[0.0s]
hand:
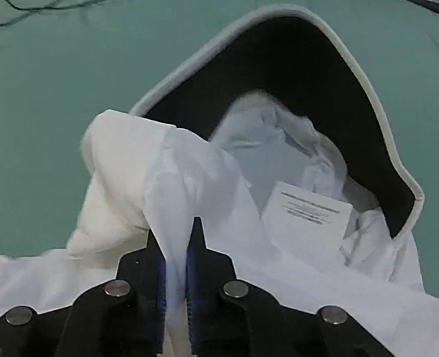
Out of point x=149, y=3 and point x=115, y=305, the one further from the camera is point x=149, y=3.
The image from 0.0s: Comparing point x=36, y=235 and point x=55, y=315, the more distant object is point x=36, y=235.
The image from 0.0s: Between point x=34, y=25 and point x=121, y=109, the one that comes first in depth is point x=121, y=109.
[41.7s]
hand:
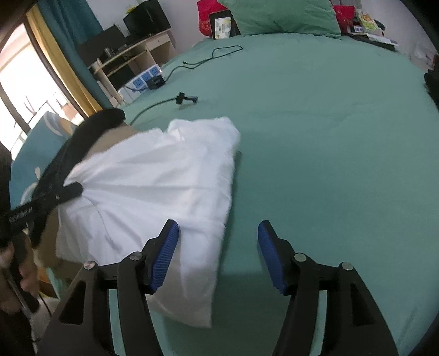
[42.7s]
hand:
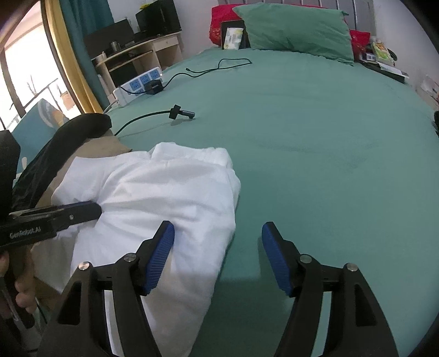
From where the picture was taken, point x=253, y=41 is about 29 inches away.
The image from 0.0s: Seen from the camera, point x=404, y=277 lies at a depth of 8 inches.
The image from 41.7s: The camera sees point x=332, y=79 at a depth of 9 inches.
